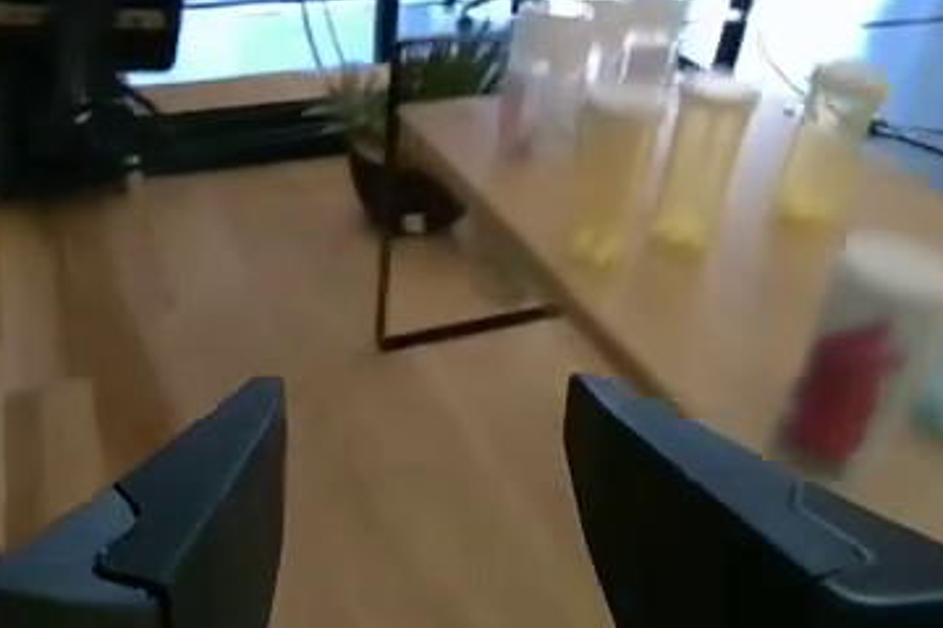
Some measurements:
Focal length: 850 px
Prompt: With a tolerance of 50 mm, is the gripper pointed at the yellow bottle at (719, 100)?
A) No
B) Yes
Response: A)

Prompt: What distance along the pointing axis separates the jaws from the yellow bottle at (719, 100)?
A) 189 mm
B) 279 mm
Response: A)

